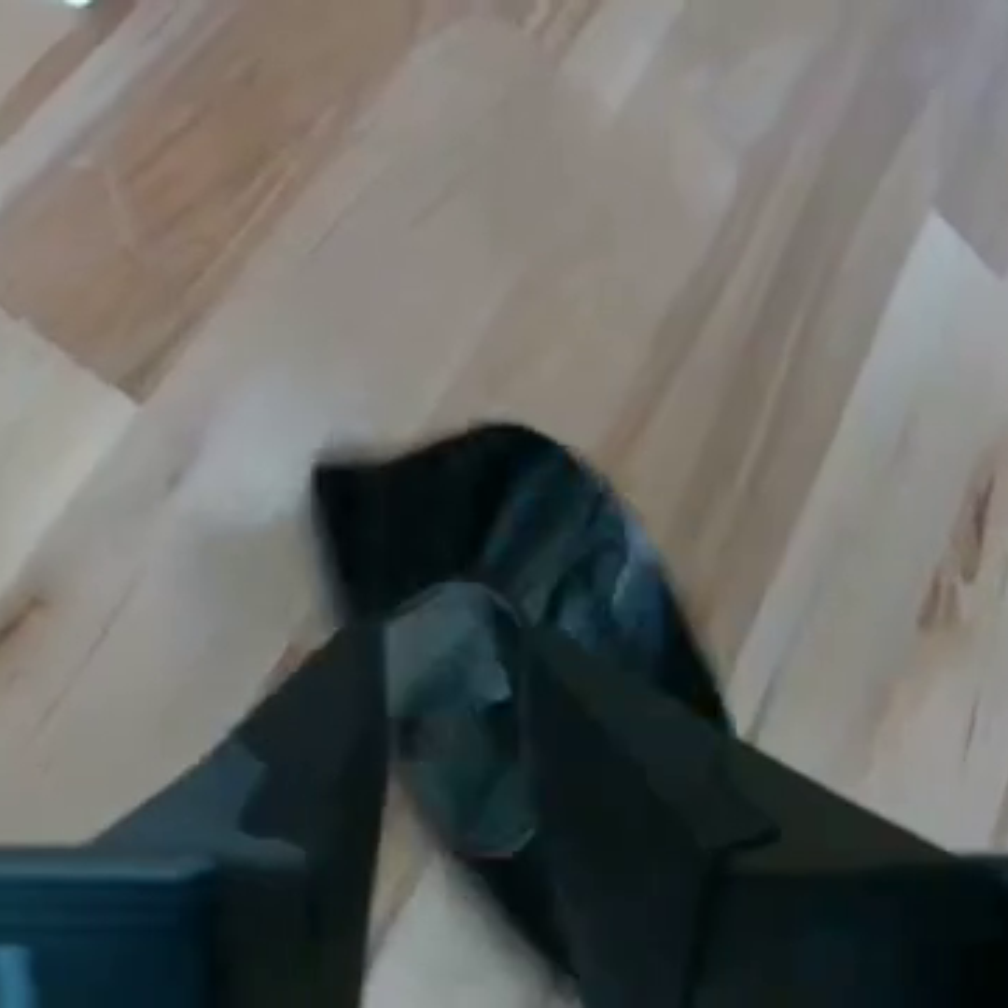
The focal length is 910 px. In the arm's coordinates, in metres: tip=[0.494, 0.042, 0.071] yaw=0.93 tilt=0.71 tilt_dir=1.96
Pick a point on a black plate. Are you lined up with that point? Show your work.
Black plate: pixel (505, 600)
Going straight down, the gripper lands at: (332, 689)
Error right in the picture ≈ 0.020 m
Error up in the picture ≈ 0.012 m
Picture right, in the arm's axes = (cos(yaw), sin(yaw)) = (cos(0.93), sin(0.93)) = (0.598, 0.802)
Picture up, in the arm's axes = (-sin(yaw), cos(yaw)) = (-0.802, 0.598)
Move = error right * picture right + error up * picture up = 0.020 * (0.598, 0.802) + 0.012 * (-0.802, 0.598) = (0.002, 0.023) m
Goal = tip + move = (0.494, 0.042) + (0.002, 0.023) = (0.496, 0.065) m
Distance to move = sqrt(0.002^2 + 0.023^2) = 0.023 m
Lined up (within 0.02 m)? 0.023 >= 0.02, so no
